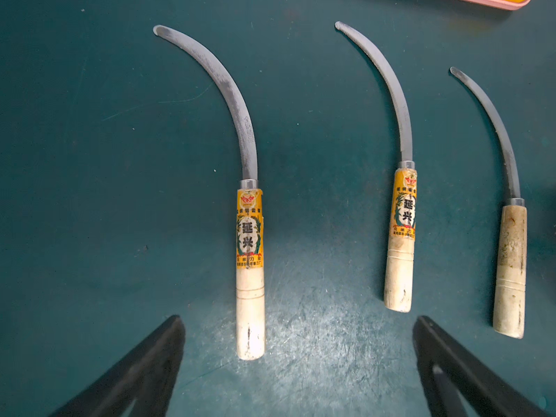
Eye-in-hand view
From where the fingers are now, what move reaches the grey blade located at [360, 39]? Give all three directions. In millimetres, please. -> right 66 millimeters / up 121 millimeters / forward 235 millimeters
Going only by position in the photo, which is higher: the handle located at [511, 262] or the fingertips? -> the handle located at [511, 262]
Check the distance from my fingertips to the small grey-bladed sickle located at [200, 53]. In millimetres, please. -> ~236 millimeters
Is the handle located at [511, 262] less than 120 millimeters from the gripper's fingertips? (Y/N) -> N
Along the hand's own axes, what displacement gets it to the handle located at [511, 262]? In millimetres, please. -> right 221 millimeters / down 73 millimeters / forward 128 millimeters
